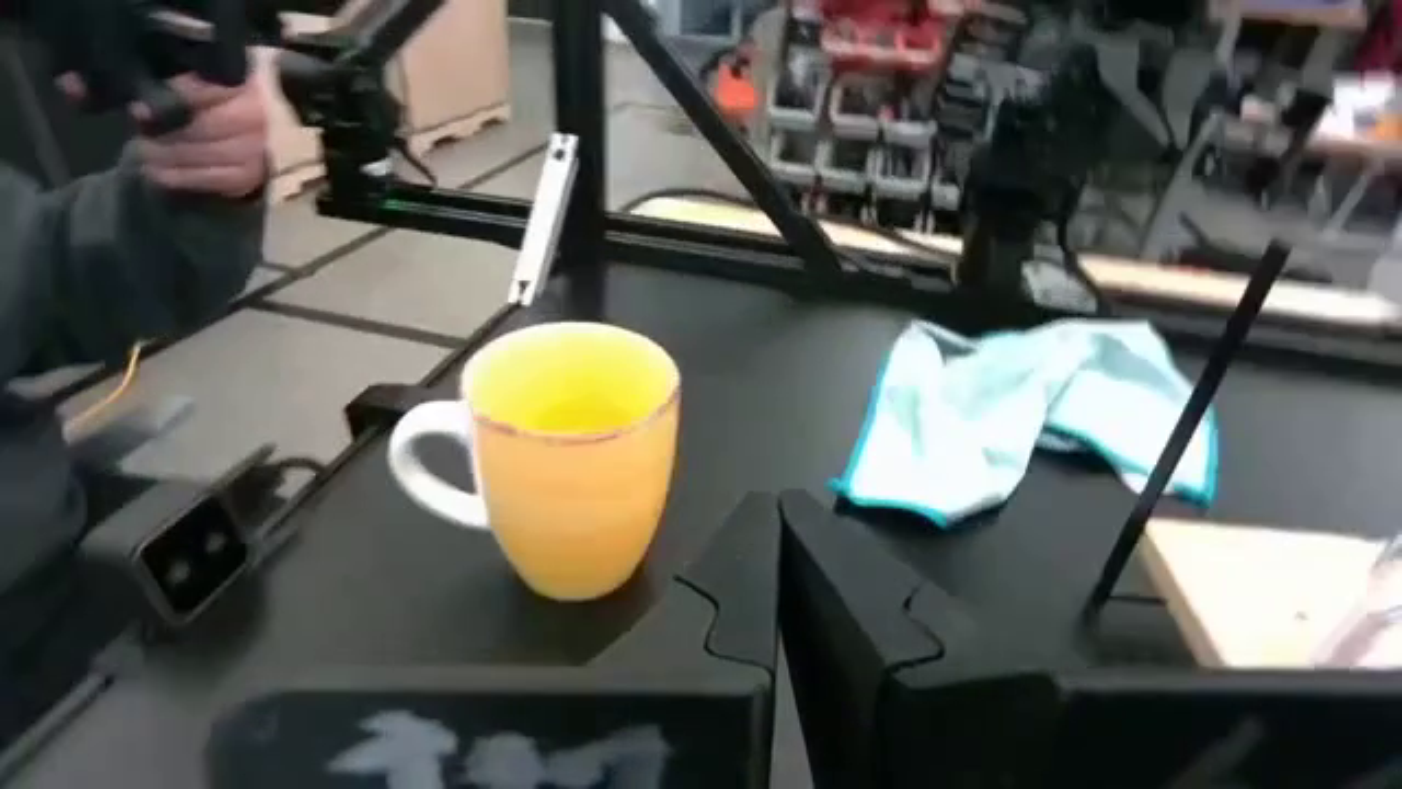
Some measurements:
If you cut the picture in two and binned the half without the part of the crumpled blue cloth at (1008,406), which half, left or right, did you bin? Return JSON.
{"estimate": "left"}
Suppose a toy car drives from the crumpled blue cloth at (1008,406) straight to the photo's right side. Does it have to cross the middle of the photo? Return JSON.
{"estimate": "no"}
